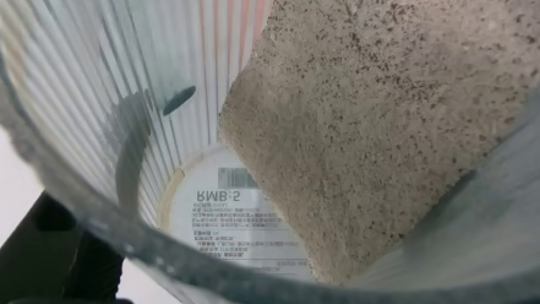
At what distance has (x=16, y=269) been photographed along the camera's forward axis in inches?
2.73

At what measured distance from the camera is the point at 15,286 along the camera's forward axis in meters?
0.07

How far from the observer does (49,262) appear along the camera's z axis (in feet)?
0.23

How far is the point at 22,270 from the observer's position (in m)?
0.07
